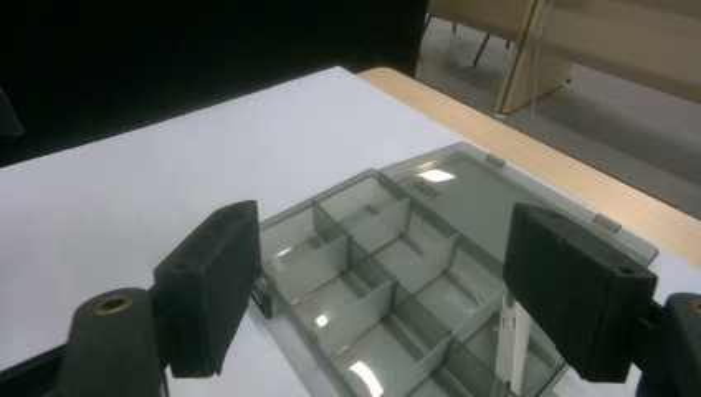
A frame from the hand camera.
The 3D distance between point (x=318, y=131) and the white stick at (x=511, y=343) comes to 303 mm.
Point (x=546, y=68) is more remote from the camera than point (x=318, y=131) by 1297 mm.
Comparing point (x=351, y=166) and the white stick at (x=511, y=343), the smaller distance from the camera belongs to the white stick at (x=511, y=343).
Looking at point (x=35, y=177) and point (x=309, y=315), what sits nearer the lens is point (x=309, y=315).
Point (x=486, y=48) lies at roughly 2349 mm from the camera.
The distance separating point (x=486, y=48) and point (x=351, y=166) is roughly 2358 mm.
